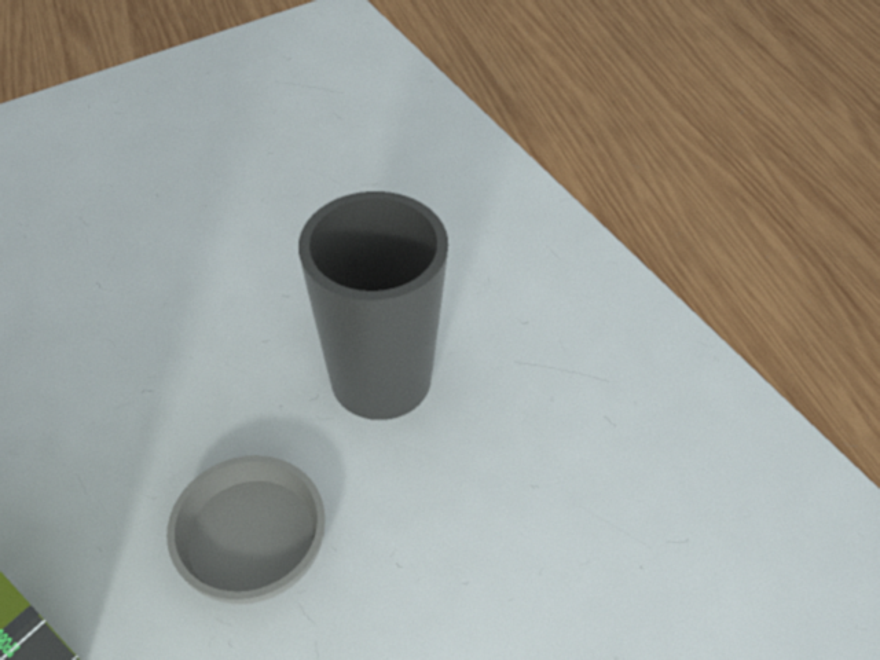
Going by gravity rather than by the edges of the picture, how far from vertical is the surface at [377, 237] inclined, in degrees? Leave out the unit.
3
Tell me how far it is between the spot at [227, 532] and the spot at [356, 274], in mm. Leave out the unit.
100
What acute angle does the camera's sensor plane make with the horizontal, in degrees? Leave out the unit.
38
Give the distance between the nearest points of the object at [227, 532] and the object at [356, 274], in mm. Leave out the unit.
33
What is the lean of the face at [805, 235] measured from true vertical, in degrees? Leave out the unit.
90
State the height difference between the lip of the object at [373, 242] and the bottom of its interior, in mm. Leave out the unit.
73
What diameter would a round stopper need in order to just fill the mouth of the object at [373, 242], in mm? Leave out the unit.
41
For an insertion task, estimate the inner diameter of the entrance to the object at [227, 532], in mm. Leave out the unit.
46
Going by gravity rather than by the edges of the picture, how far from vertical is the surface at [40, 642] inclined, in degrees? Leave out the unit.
0
